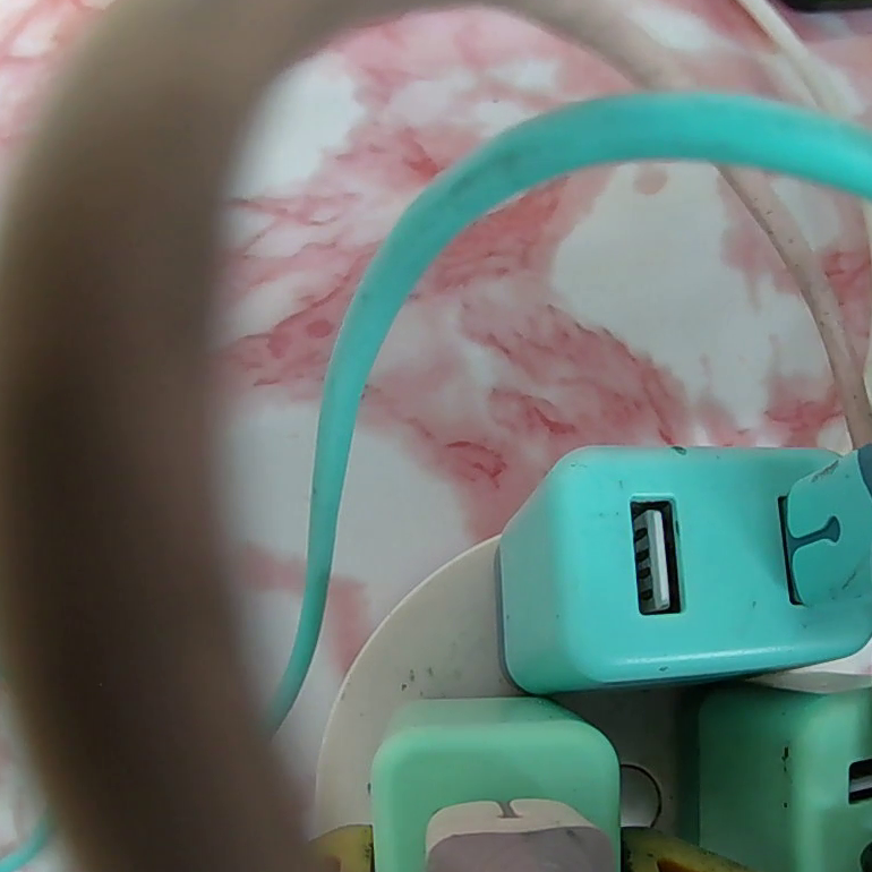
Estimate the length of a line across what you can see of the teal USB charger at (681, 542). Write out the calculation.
Actual size ≈ 2.6 cm
Endpoints: (673, 447), (693, 680)
Size in the image = √((693 - 673)² + (680 - 447)²) = 234 px
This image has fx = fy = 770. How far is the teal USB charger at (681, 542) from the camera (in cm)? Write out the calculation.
Depth = focal length × actual size / size in the image = 770 × 2.6 / 234 = 8.6 cm
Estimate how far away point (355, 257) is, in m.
0.160
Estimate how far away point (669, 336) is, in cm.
16.8
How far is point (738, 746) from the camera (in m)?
0.099
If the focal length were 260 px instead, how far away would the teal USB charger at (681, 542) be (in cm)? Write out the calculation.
Depth = focal length × actual size / size in the image = 260 × 2.6 / 234 = 2.9 cm
